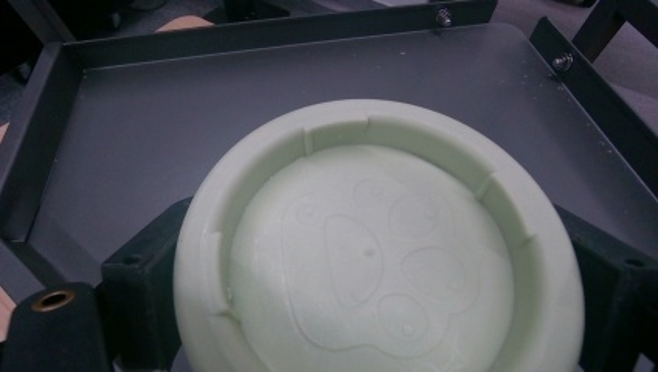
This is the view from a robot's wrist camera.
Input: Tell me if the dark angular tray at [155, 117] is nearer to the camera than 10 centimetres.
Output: no
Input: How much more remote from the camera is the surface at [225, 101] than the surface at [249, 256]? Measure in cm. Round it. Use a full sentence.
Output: The depth gap between the surface at [249, 256] and the farther surface at [225, 101] is 13 centimetres.
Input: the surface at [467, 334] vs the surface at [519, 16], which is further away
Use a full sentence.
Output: Between the surface at [519, 16] and the surface at [467, 334], the one that lies farther from the camera is the surface at [519, 16].
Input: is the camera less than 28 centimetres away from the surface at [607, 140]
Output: yes
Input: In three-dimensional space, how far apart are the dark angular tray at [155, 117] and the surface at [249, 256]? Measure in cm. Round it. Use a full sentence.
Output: From the dark angular tray at [155, 117] to the surface at [249, 256] it is 15 centimetres.
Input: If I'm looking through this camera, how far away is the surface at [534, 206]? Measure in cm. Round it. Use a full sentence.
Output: The distance between the lens and the surface at [534, 206] is 7 centimetres.
